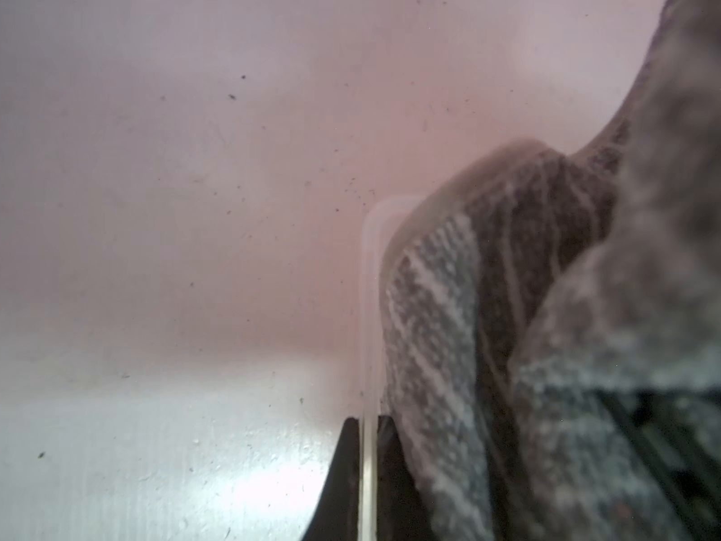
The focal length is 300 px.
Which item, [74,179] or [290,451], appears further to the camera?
[290,451]

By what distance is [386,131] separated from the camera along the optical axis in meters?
0.15

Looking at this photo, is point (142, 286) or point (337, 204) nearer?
point (142, 286)

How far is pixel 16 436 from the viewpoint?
0.356 feet

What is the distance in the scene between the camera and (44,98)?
110 mm

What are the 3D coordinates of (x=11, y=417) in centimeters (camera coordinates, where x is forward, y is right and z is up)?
(10.8, -12.3, -4.8)

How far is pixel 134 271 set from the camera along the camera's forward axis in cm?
11.9

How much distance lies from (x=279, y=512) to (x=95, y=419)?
0.277ft

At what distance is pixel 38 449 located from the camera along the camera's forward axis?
0.362 ft

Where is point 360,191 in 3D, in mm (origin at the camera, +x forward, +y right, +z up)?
(148, 0, 37)

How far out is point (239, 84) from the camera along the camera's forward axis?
13.0cm

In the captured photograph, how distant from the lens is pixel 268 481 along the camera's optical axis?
0.14 meters

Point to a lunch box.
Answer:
(372, 281)

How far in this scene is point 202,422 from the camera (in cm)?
12.8

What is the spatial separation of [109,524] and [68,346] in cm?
6.6

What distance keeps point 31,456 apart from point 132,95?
130 mm

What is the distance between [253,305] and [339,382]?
0.05 metres
